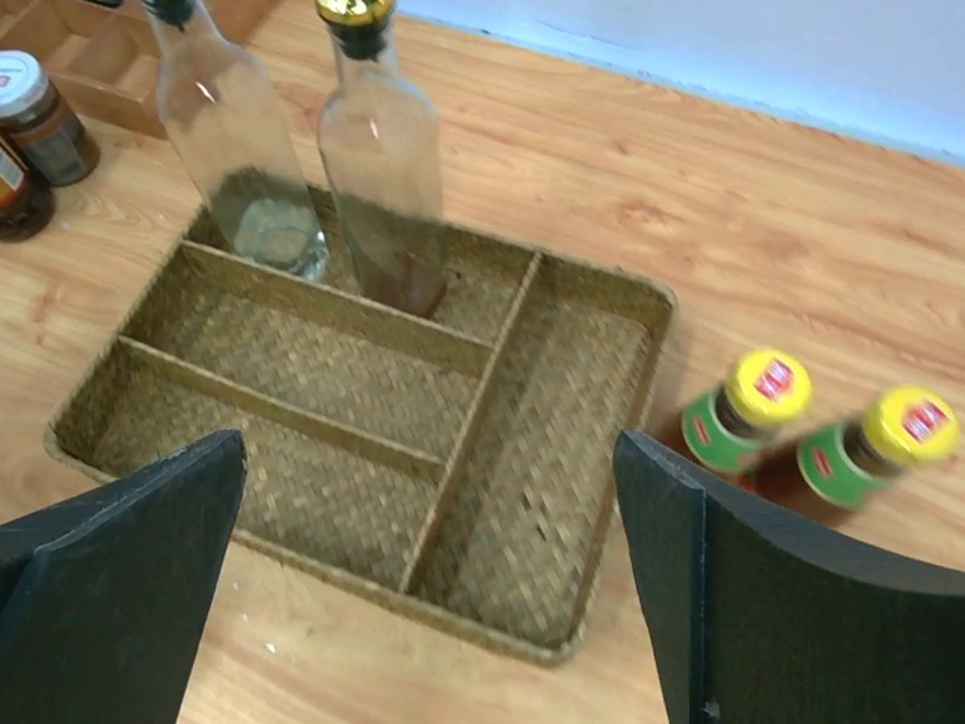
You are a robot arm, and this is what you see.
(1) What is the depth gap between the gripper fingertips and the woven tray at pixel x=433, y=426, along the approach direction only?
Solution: 182 millimeters
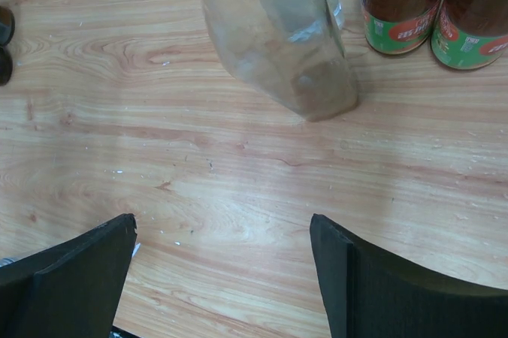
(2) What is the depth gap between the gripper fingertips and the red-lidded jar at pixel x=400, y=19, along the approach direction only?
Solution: 135 millimeters
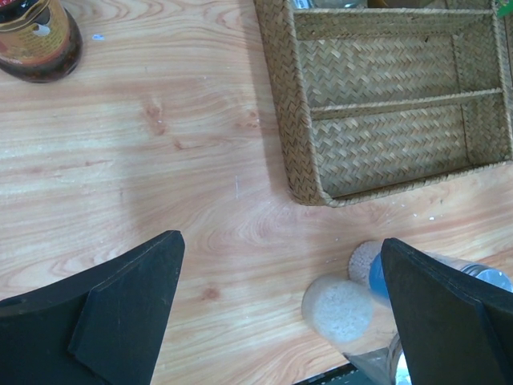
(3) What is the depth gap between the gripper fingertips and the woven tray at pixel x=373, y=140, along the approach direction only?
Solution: 218 millimeters
